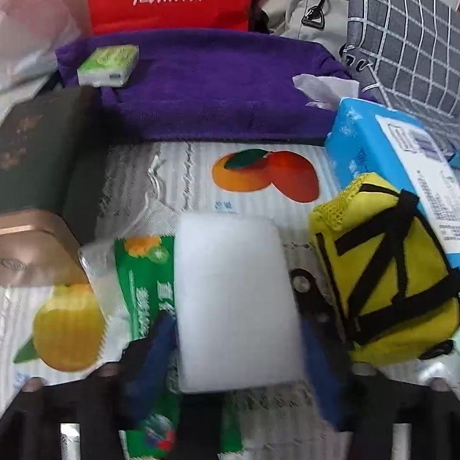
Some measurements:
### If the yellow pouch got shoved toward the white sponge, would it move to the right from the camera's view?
no

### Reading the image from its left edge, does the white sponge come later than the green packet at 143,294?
yes

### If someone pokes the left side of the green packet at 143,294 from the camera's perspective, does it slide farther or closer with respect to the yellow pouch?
closer

